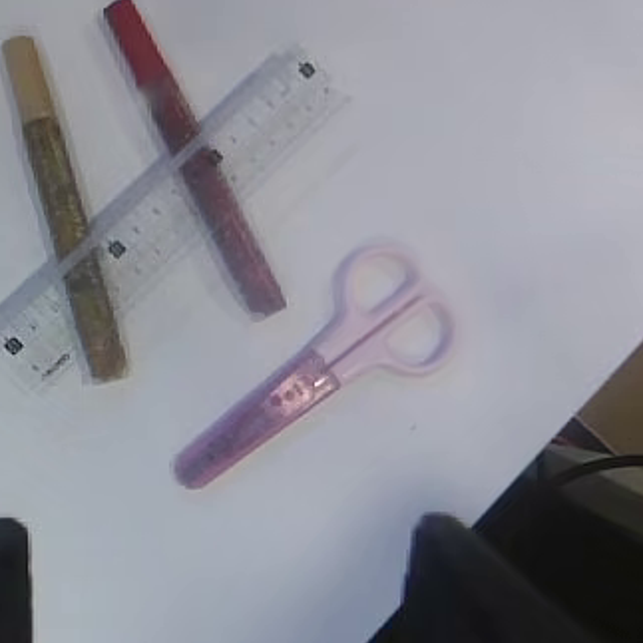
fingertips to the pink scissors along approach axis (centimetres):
23.9
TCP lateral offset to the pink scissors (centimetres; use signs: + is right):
5.3
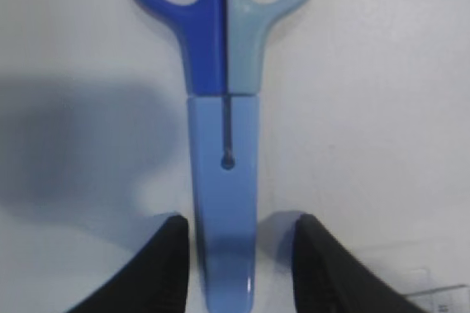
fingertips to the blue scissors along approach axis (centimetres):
1.0
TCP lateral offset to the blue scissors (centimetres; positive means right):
-0.5
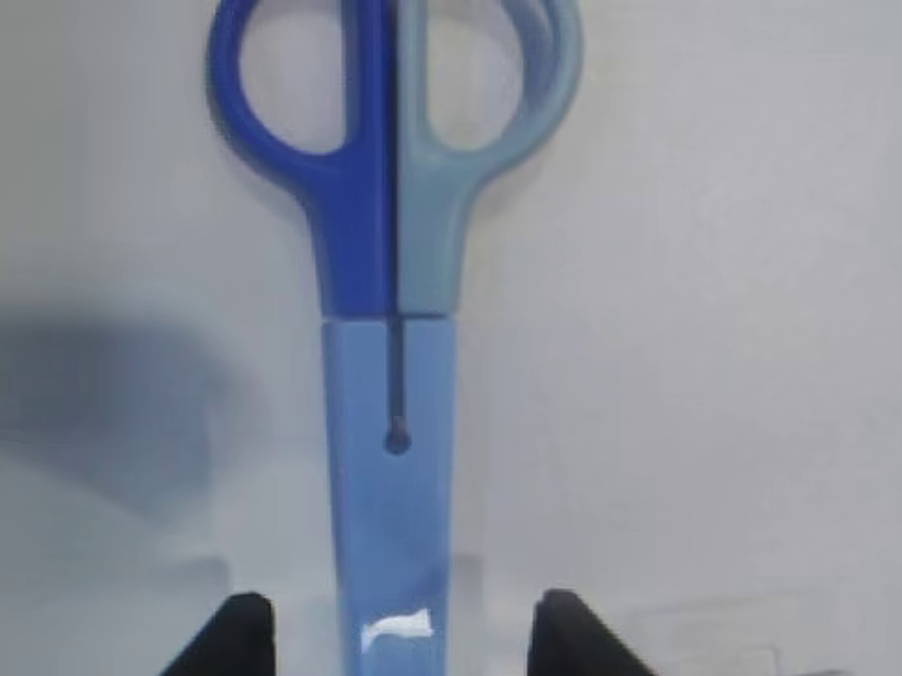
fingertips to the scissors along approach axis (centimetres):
3.5
